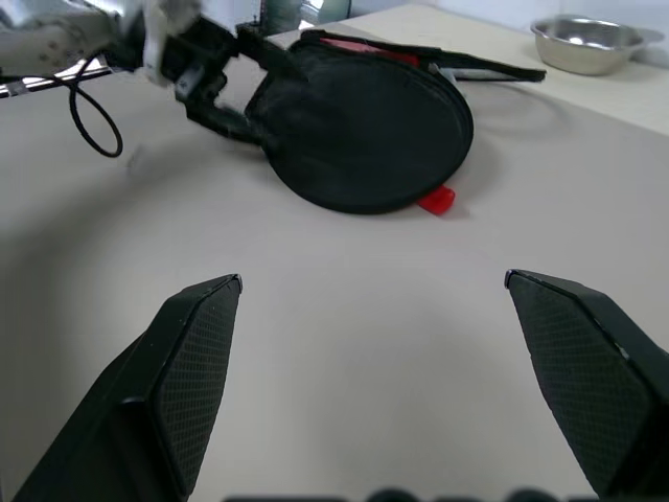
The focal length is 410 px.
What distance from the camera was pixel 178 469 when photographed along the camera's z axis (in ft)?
0.21

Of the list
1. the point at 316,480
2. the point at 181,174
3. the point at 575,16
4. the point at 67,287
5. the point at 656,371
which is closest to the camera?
the point at 656,371

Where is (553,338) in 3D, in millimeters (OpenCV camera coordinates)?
(46, 18, 83)

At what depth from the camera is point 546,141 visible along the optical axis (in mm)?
413

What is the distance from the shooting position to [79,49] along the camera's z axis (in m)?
0.31

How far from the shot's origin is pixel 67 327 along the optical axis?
0.26 m

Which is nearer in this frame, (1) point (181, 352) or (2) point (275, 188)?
(1) point (181, 352)

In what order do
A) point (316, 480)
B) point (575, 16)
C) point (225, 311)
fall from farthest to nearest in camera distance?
point (575, 16) > point (316, 480) > point (225, 311)

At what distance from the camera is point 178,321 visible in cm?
7.2

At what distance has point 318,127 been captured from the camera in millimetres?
383

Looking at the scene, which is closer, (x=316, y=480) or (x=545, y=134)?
(x=316, y=480)

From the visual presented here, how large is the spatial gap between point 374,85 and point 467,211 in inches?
6.35

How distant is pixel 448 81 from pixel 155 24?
0.833ft

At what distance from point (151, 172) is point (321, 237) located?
0.604 feet

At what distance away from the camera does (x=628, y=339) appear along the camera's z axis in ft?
0.22

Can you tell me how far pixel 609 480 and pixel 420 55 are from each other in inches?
15.77

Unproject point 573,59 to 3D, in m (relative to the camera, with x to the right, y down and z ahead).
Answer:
(0.327, -0.257, 0.542)

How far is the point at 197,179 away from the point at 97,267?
0.12 metres

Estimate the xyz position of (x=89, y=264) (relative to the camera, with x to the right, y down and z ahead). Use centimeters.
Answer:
(-17.6, 1.0, 30.0)

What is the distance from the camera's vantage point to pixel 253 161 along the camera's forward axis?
39.4cm

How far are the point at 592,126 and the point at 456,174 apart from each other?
0.620 feet

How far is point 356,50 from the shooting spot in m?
0.43
